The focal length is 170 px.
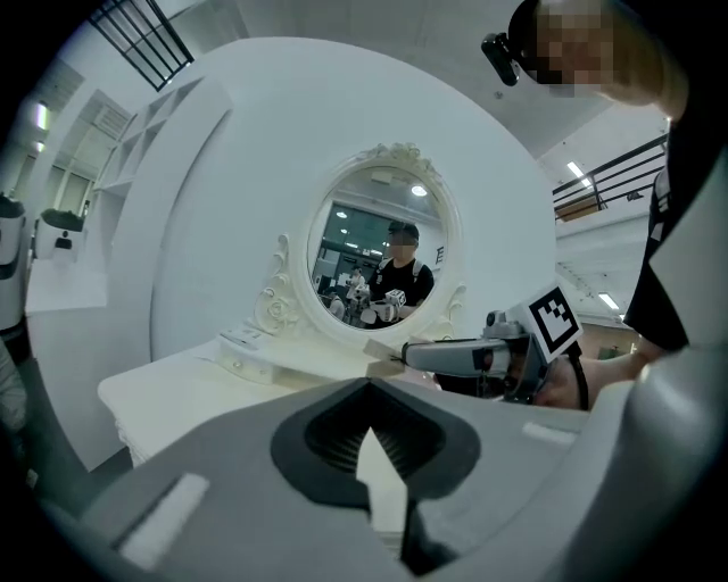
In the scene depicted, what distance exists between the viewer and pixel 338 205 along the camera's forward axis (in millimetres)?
538

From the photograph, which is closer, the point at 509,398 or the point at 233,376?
the point at 509,398

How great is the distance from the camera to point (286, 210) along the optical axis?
51.0cm

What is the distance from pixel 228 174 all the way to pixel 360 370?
2.974ft

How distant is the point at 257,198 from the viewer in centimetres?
51.8

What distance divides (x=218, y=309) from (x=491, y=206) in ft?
3.622

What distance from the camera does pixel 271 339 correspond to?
1.520 feet

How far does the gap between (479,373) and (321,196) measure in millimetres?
594

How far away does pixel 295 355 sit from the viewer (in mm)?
429

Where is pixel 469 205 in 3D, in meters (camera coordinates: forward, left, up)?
(0.531, -0.375, 0.319)

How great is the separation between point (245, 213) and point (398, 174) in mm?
571

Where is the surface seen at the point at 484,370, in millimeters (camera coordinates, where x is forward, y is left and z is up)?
(138, -113, -75)

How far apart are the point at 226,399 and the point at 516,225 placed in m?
1.111

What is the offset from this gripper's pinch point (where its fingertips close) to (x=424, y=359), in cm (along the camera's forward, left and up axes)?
(5.2, -5.2, -1.5)

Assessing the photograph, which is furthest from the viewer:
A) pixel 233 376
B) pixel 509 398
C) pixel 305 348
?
pixel 305 348

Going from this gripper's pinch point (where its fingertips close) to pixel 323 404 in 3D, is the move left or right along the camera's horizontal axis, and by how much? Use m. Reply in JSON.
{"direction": "left", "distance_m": 0.027}

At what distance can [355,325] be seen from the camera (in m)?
0.541

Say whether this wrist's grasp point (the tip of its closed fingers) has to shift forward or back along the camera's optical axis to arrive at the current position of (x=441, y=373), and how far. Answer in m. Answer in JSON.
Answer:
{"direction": "forward", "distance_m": 0.044}

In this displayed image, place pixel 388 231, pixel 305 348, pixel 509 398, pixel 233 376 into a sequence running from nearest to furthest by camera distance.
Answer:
pixel 509 398 → pixel 233 376 → pixel 305 348 → pixel 388 231

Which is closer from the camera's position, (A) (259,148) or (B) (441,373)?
(B) (441,373)

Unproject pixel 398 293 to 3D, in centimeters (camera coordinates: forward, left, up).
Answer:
(54.9, -10.6, -0.4)

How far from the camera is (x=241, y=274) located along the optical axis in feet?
1.689

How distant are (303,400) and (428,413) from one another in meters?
0.055

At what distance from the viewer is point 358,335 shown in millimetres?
505

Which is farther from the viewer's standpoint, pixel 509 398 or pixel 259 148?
pixel 259 148

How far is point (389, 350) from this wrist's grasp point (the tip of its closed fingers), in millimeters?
82

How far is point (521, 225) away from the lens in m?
0.564
